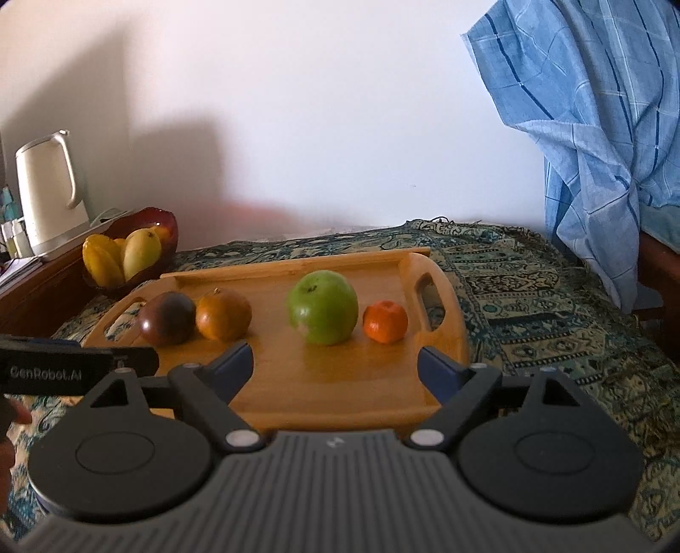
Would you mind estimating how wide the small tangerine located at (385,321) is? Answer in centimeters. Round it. I'd say 4 cm.
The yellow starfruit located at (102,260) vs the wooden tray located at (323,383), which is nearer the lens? It looks like the wooden tray is nearer.
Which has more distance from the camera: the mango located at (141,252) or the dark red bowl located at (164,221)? The dark red bowl sits farther back.
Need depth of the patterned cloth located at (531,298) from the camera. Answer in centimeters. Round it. It's 29 cm away.
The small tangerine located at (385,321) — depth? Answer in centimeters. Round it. Maybe 24 cm.
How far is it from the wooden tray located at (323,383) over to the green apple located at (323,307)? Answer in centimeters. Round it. approx 6 cm
